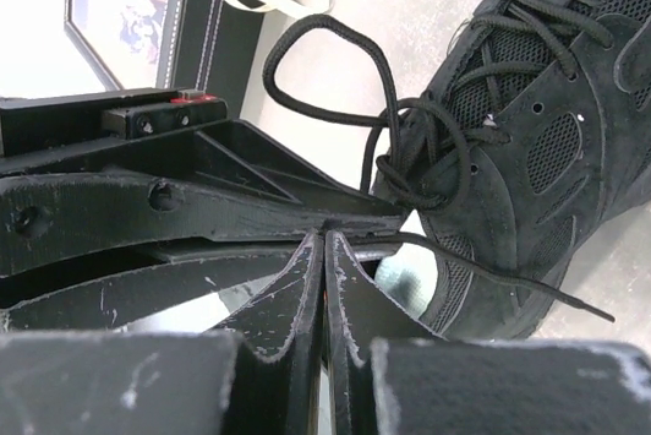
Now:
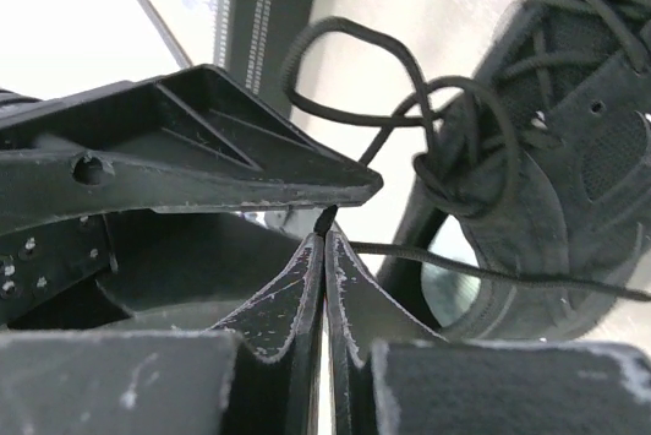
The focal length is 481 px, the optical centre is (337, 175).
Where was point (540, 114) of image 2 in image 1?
[490, 115]
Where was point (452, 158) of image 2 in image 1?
[413, 157]
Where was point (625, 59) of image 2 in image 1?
[559, 67]
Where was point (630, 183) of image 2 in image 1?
[567, 177]
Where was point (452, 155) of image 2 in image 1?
[413, 154]
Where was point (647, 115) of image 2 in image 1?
[578, 116]
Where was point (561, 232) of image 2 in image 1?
[510, 223]
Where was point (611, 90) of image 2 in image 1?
[549, 93]
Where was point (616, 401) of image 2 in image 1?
on the gripper
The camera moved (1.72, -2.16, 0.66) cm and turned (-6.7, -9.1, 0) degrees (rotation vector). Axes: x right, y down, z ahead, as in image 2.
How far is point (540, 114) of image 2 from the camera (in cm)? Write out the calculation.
Same point in image 1: (490, 115)
Lens distortion: small
Corrected for the turn = (490, 115) rotated by (6.7, 9.1, 0) degrees = (584, 50)
Parallax in y = 50 − 114 = -64 px
Pixels from centre = 50 − 175 = -125 px
Depth = (focal length × move down − pixels from centre × move ahead) ÷ parallax = (481 × (-2.16) − (-125) × 0.66) ÷ (-64) = (-1038.96 − (-82.5)) ÷ (-64) = -956.46 ÷ (-64) = 14.9 cm
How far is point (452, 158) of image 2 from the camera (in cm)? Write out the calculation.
Same point in image 1: (413, 157)
Lens distortion: small
Corrected for the turn = (413, 157) rotated by (6.7, 9.1, 0) degrees = (495, 98)
Parallax in y = 98 − 158 = -60 px
Pixels from centre = 98 − 175 = -77 px
Depth = (focal length × move down − pixels from centre × move ahead) ÷ parallax = (481 × (-2.16) − (-77) × 0.66) ÷ (-60) = (-1038.96 − (-50.82)) ÷ (-60) = -988.14 ÷ (-60) = 16.5 cm
